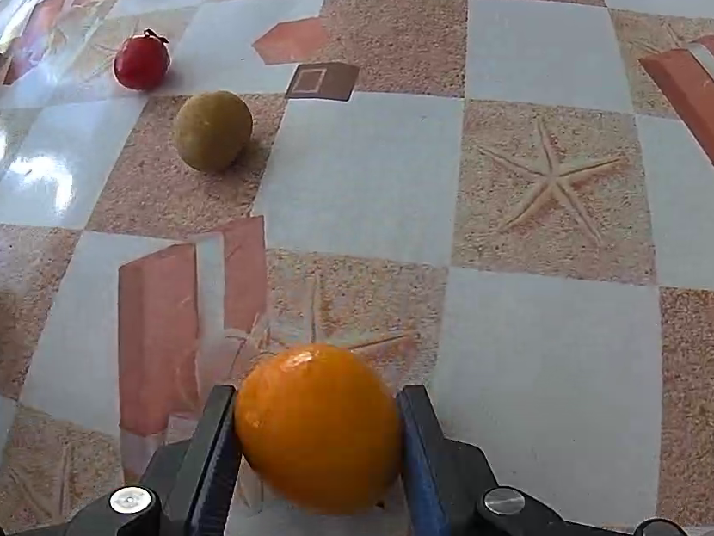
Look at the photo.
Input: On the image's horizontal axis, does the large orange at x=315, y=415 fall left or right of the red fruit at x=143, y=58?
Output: right
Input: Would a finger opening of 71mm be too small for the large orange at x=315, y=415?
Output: no
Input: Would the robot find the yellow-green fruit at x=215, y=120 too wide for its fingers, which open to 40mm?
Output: no
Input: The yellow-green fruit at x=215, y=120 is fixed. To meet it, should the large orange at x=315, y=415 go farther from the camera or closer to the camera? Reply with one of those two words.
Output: farther
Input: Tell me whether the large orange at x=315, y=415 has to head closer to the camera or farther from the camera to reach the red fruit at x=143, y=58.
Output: farther
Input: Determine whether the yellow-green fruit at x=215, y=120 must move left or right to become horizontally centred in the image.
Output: right
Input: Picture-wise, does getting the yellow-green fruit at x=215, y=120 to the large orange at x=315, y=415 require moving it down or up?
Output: down
